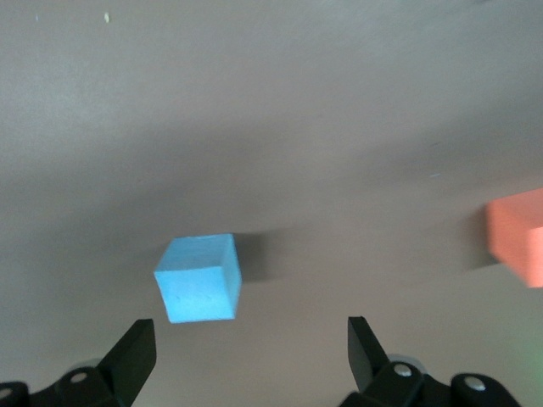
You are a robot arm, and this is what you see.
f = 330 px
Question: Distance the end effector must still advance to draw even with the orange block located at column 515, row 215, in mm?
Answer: 126

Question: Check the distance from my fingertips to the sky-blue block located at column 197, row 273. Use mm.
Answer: 124

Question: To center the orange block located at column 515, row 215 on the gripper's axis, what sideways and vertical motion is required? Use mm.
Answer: 226 right and 35 up

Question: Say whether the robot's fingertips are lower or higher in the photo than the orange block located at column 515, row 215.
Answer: lower

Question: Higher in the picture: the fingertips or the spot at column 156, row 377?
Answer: the fingertips

